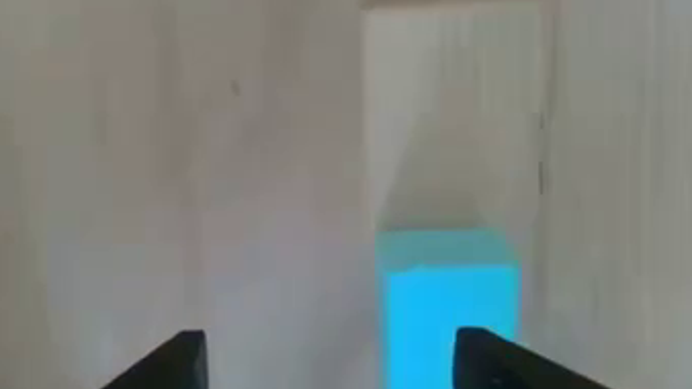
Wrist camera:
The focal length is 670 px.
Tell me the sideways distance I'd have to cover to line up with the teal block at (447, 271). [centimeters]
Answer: From here, 3.0 centimeters right.
